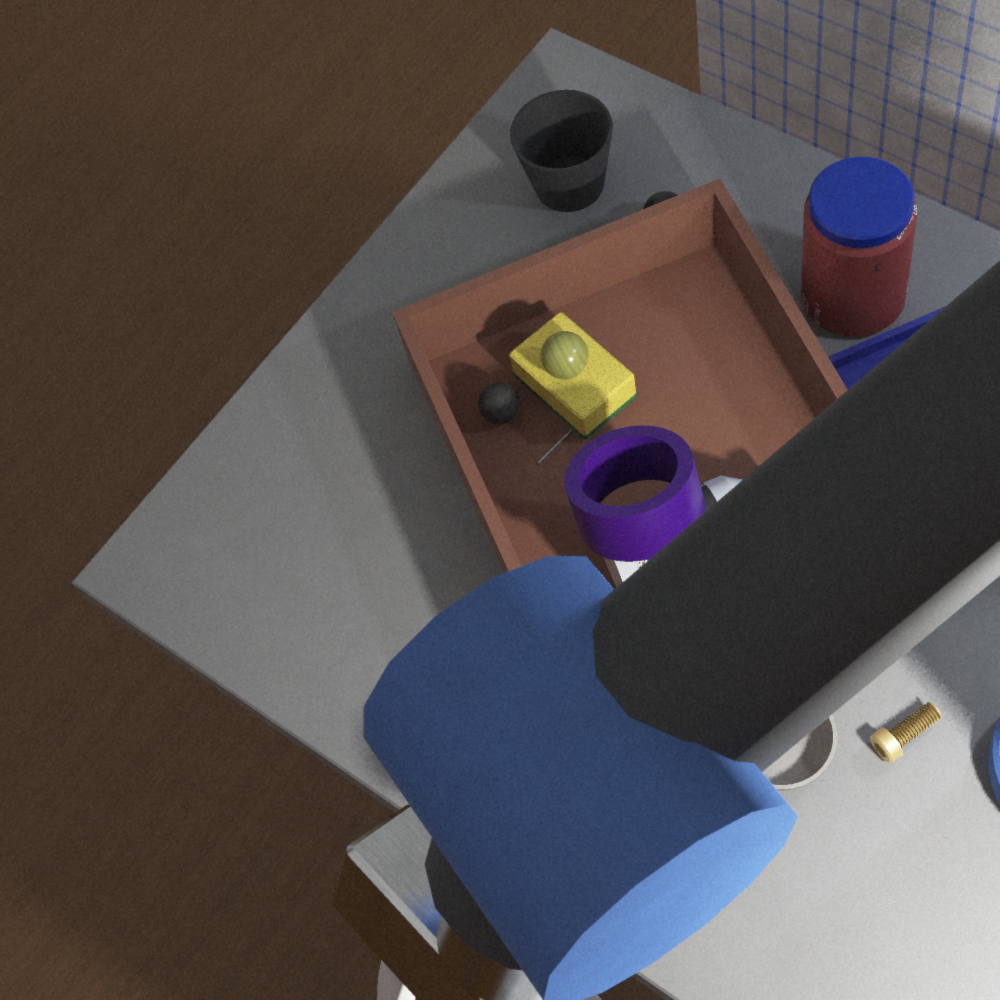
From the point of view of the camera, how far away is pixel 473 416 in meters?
1.460

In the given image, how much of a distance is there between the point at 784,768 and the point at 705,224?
0.483 meters

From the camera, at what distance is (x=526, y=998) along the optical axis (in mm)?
696

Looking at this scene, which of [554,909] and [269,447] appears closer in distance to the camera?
[554,909]

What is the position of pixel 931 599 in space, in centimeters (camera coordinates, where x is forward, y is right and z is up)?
(57.4, 14.4, -3.3)

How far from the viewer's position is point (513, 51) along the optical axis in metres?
2.527

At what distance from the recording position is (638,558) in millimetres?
1290

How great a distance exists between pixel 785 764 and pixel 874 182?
0.459 metres

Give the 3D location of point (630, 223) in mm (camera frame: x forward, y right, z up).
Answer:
(1442, 110, 232)

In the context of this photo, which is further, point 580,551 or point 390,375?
point 390,375

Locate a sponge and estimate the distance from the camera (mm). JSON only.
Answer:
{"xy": [580, 392], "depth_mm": 1411}

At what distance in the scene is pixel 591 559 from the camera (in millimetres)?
1382

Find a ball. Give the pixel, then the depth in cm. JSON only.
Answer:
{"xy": [564, 355], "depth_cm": 138.7}

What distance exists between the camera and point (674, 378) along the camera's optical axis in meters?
1.450

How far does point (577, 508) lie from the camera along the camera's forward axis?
1283 mm

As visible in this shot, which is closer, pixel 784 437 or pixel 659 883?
pixel 659 883

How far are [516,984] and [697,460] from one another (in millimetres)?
778

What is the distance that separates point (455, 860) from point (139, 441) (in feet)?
5.803

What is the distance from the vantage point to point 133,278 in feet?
7.960
